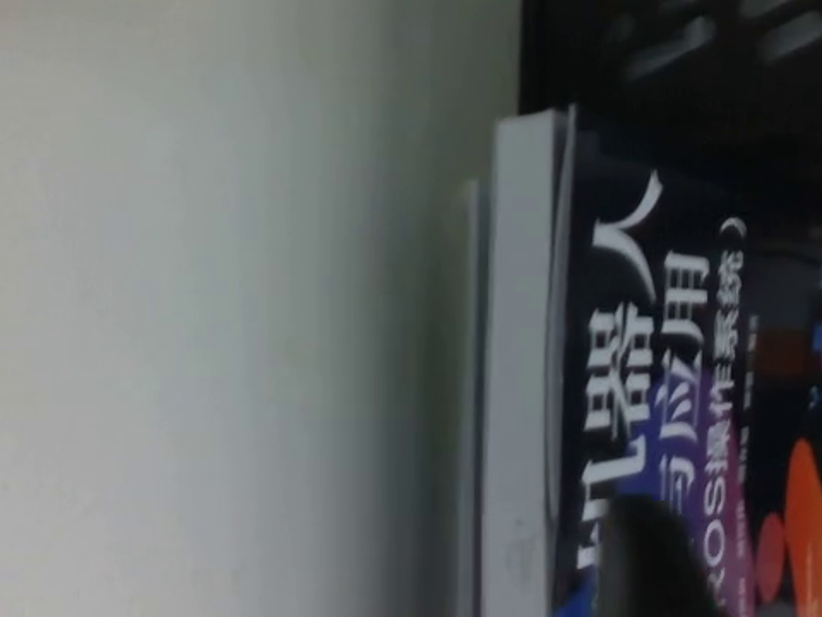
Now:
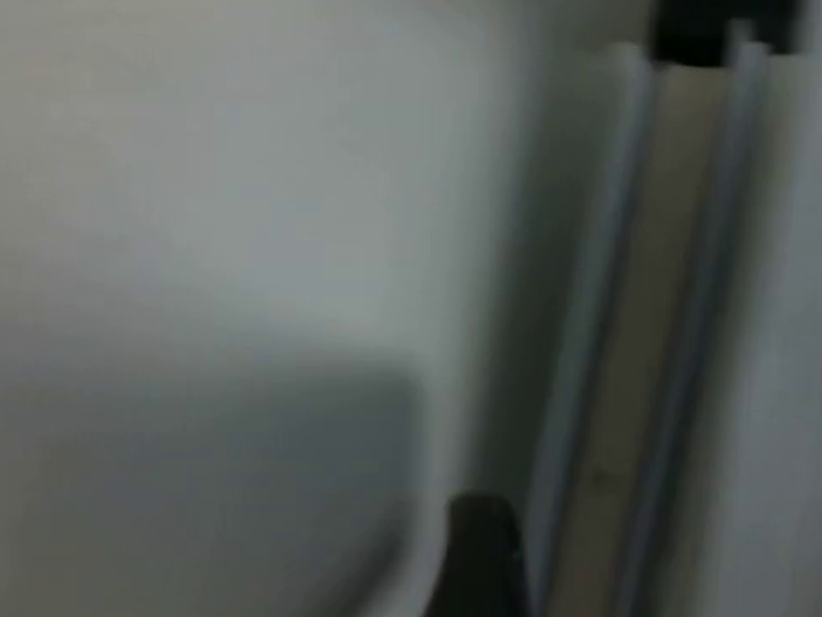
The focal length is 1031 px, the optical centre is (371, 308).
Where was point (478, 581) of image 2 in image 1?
on the gripper
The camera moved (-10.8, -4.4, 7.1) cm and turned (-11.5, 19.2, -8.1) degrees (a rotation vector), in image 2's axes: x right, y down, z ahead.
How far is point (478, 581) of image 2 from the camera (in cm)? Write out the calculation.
In image 1: it moves with the camera, so can't triangulate
Estimated depth ≈ 8.9 cm
